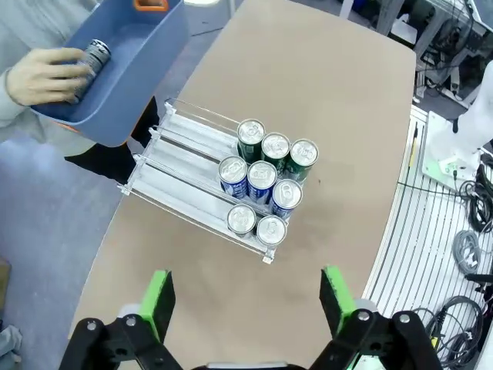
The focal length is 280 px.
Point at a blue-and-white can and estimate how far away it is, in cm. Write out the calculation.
Location: (288, 193)
Opposite edges: (272, 192), (298, 204)
Span in pixels = √((298 − 272)² + (204 − 192)²) = 29 px
Real span ≈ 4.9 cm
Distance from the camera = focal length × real span ÷ span in pixels = 280 × 4.9 ÷ 29 = 47.3 cm
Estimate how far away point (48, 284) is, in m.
1.370
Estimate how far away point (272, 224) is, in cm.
47.4
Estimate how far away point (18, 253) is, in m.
1.420
